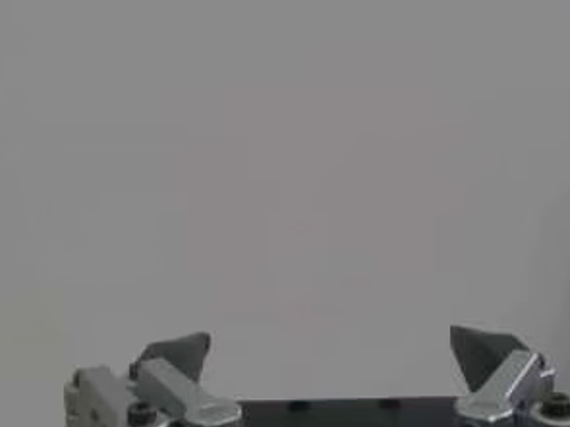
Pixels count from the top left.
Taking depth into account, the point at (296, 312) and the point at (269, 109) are 198mm apart.
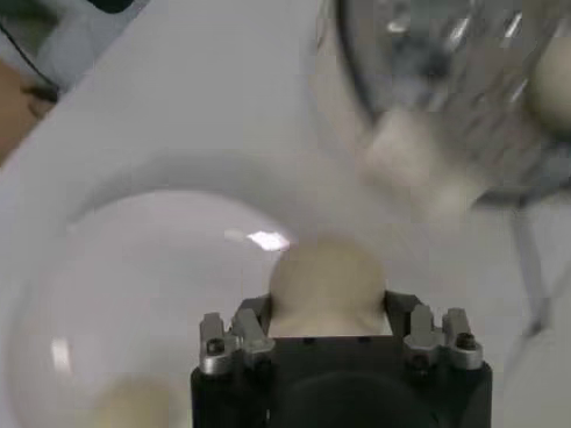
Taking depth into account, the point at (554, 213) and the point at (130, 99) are 519mm apart.
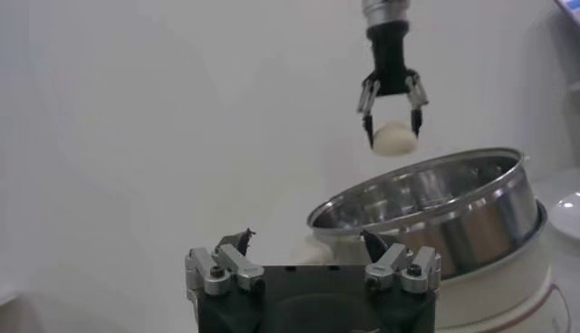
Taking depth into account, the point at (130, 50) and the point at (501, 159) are 739mm apart.
